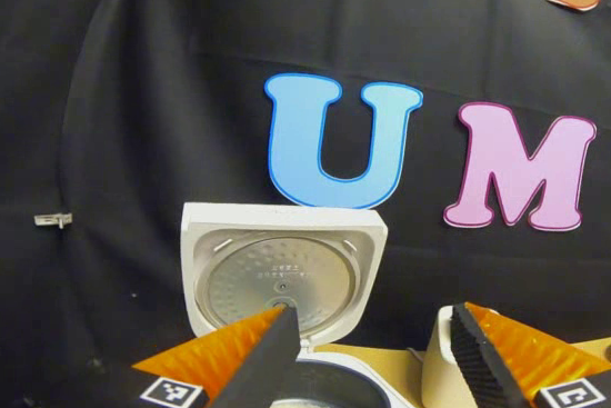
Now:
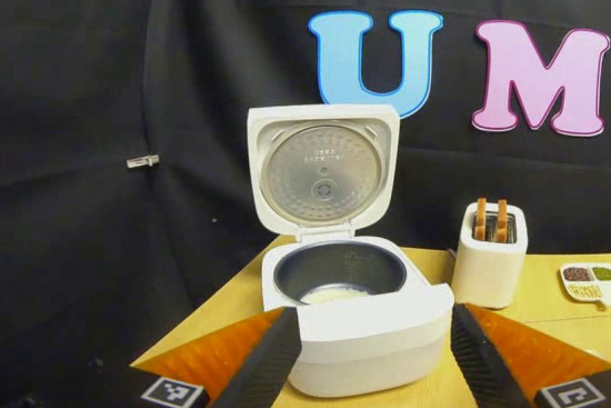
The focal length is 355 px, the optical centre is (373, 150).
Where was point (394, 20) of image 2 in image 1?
[368, 92]
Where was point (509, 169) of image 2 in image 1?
[478, 266]
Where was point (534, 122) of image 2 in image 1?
[511, 218]
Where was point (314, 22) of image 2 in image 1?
[273, 83]
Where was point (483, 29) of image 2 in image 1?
[467, 112]
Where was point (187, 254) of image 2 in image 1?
[101, 330]
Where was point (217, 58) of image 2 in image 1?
[151, 109]
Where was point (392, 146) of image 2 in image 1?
[373, 262]
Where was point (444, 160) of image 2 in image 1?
[408, 257]
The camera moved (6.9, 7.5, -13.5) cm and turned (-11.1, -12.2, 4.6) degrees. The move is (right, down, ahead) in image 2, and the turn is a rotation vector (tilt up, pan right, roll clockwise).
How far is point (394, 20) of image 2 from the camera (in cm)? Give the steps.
Same point in image 1: (368, 92)
Lens distortion: too large to triangulate
Estimated depth: about 80.5 cm
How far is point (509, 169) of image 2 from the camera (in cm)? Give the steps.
Same point in image 1: (478, 266)
Lens distortion: too large to triangulate
Estimated depth: about 84.6 cm
